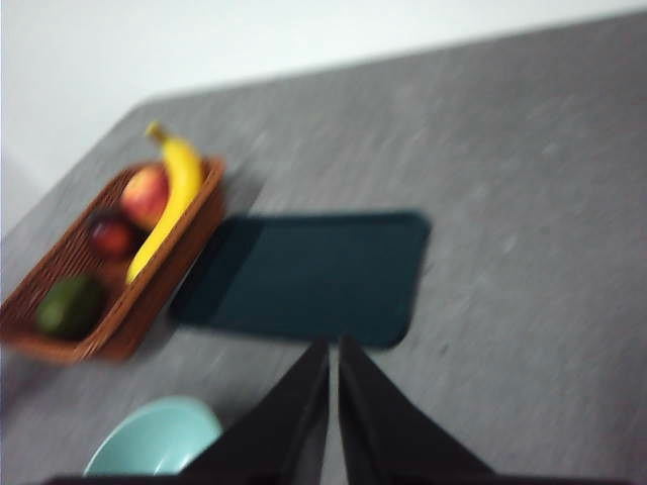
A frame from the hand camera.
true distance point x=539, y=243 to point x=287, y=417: 36.6 centimeters
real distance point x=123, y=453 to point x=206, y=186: 28.9 centimeters
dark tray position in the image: x=303, y=274
